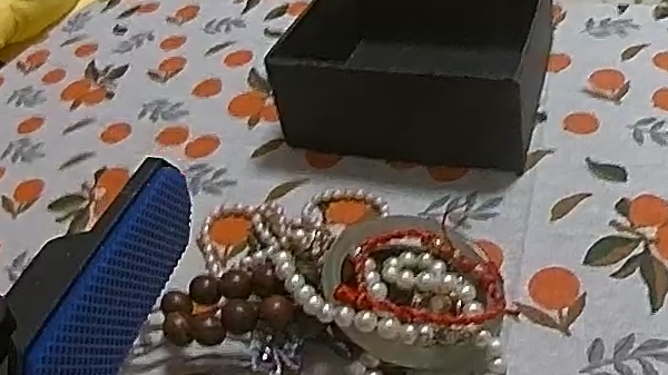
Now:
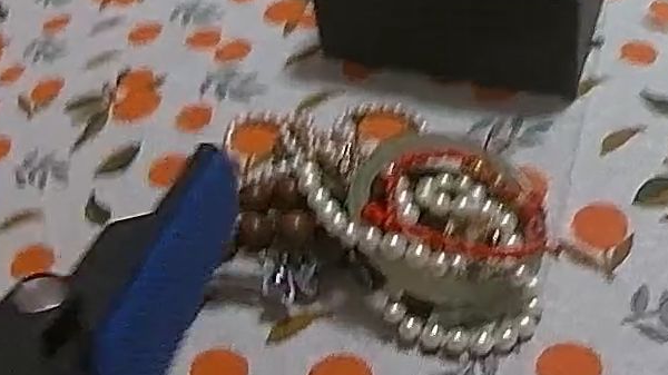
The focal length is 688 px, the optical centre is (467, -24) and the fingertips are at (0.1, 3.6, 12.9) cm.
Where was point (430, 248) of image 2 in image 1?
[399, 320]
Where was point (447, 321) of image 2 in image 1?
out of view
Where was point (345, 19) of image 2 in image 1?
[304, 110]
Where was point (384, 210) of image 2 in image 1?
[355, 290]
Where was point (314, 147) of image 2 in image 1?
[286, 234]
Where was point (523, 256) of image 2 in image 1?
[485, 321]
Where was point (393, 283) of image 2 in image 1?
[369, 353]
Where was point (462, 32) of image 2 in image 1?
[414, 116]
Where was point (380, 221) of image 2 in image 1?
[352, 300]
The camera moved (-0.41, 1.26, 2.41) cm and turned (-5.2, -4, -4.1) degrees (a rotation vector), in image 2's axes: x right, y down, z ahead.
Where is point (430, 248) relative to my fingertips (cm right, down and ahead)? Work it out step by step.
Match in image 1: (399, 320)
Lens distortion: too large to triangulate
Depth by eye ≈ 20.0 cm
Right of the camera ≈ -1.1 cm
Down from the camera ≈ 8.4 cm
Offset = (right, down, depth) − fingertips = (-1.1, 8.4, 20.0) − (0.1, 3.6, 12.9) = (-1.2, 4.8, 7.1) cm
Between the fingers? no
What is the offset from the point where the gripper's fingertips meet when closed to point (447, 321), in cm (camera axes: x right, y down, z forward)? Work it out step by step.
Match in image 1: out of view, so can't triangulate
Depth by eye ≈ 20.7 cm
Right of the camera ≈ -0.7 cm
Down from the camera ≈ 11.4 cm
Offset = (right, down, depth) − fingertips = (-0.7, 11.4, 20.7) − (0.1, 3.6, 12.9) = (-0.8, 7.8, 7.8) cm
Between the fingers? no
